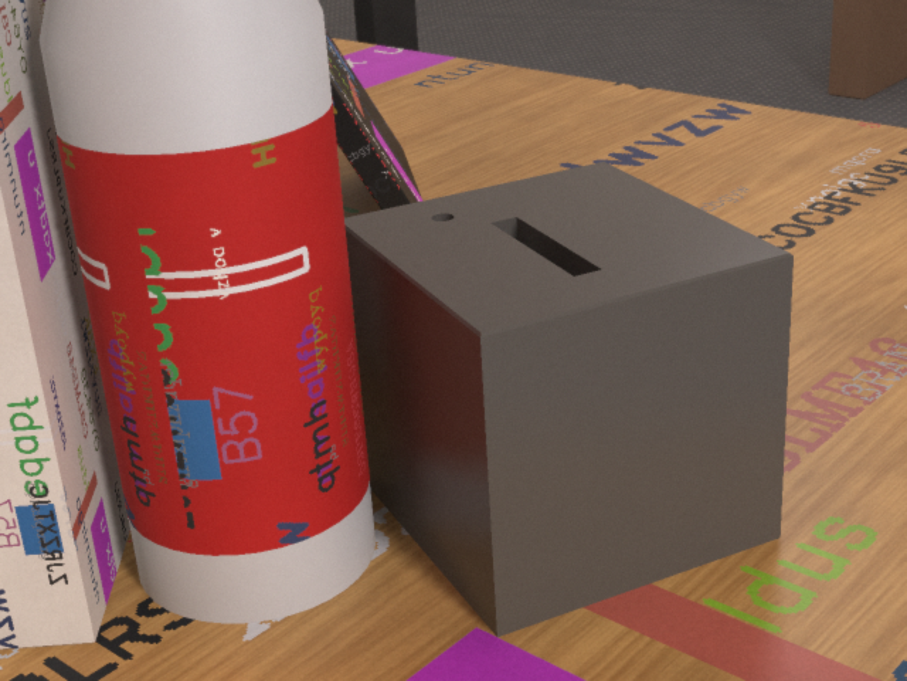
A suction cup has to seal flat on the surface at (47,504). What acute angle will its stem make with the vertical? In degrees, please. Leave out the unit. 90
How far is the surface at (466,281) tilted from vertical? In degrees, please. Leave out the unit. 90
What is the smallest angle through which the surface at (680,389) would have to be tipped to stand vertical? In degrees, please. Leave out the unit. 0
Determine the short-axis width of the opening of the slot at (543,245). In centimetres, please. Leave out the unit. 0.6
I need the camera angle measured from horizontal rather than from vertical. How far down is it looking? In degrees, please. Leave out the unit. 25
